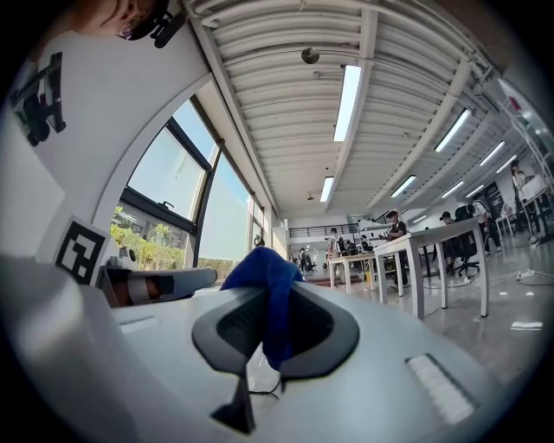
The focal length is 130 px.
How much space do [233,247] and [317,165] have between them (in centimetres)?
252.0

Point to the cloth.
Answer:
(269, 279)

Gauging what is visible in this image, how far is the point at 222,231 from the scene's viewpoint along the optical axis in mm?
1914

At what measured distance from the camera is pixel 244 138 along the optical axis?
1994mm

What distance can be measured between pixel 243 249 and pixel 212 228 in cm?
107.6

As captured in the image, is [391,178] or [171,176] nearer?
[171,176]

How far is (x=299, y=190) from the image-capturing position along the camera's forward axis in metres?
3.885

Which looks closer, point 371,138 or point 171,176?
point 171,176

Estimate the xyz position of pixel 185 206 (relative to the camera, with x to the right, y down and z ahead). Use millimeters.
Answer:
(-1007, -124, 1211)

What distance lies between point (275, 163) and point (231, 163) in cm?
100.4

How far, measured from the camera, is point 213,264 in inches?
63.25

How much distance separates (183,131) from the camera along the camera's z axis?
1052 millimetres

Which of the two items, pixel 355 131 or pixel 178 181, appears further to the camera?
pixel 355 131

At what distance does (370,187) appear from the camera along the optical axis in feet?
11.827

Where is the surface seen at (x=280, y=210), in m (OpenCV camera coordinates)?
(-0.016, -0.274, 4.870)

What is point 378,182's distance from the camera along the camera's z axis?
3378 millimetres

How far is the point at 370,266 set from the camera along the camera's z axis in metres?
2.298

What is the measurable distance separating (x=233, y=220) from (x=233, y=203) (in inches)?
12.34
